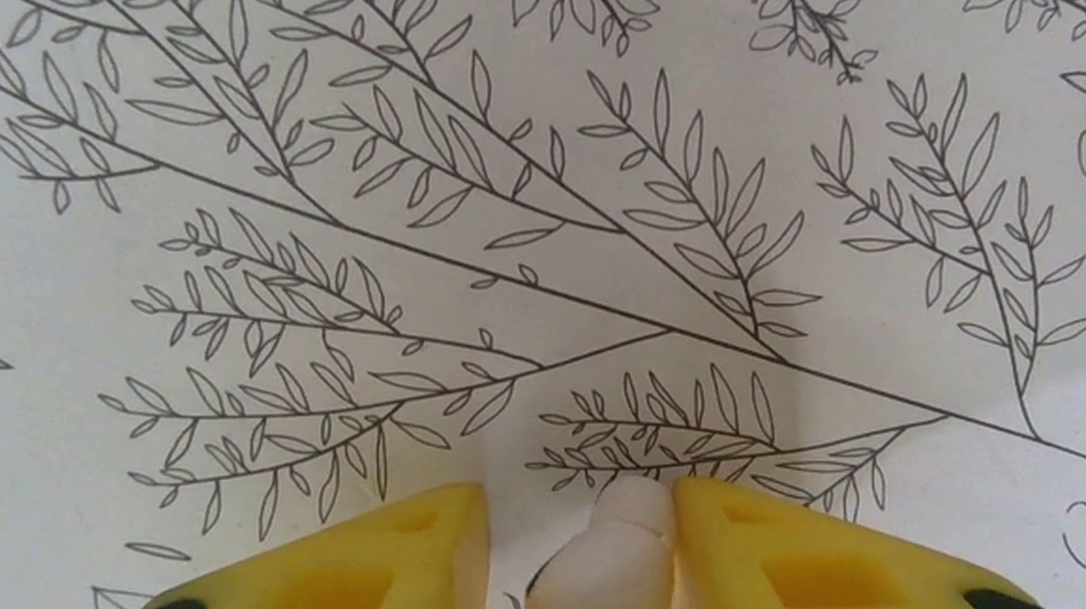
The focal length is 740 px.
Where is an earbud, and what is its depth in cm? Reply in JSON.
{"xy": [603, 596], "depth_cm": 8.2}
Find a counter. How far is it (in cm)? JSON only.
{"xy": [565, 68], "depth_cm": 8.4}
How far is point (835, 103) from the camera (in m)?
0.09
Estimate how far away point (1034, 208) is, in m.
0.09
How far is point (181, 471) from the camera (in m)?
0.09
